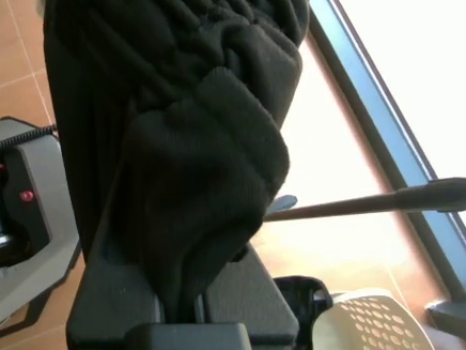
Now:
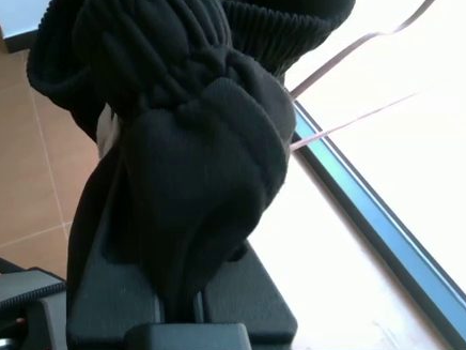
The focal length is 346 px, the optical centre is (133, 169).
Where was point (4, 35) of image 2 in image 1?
out of view
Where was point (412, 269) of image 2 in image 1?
[372, 111]
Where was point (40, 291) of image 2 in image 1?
[14, 139]
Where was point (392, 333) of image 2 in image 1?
[341, 167]
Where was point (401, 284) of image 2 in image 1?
[359, 125]
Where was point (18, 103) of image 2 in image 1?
out of view
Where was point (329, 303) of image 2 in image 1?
[291, 143]
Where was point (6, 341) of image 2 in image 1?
out of view
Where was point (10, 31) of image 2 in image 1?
out of view
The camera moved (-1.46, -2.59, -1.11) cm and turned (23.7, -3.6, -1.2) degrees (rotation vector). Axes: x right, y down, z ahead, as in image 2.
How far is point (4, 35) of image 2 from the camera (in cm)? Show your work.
Match in image 1: out of view, so can't triangulate
Depth by eye: about 172.9 cm
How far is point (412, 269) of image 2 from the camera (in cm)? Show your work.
Match in image 1: (372, 111)
Lens distortion: small
Without the rotation = (372, 111) rotated by (-23.7, 3.6, 1.2) degrees = (411, 263)
Shift in y = 263 - 269 = -6 px, too small to triangulate
Depth by eye: about 101.7 cm
